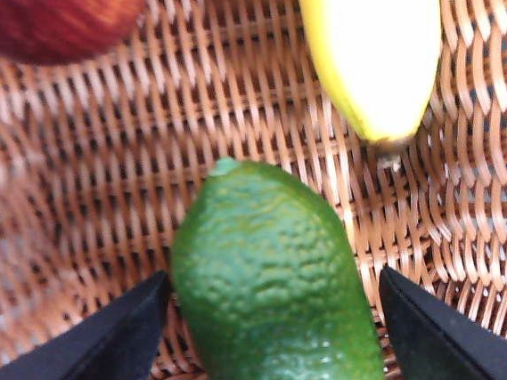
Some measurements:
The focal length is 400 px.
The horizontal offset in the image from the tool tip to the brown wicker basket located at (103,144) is 6 centimetres left.
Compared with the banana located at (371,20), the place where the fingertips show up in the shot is lower.
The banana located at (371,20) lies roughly 8 centimetres from the fingertips.
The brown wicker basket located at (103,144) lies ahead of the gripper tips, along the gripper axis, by 4 centimetres.
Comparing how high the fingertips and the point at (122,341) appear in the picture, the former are higher.
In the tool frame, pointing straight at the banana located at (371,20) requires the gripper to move up.
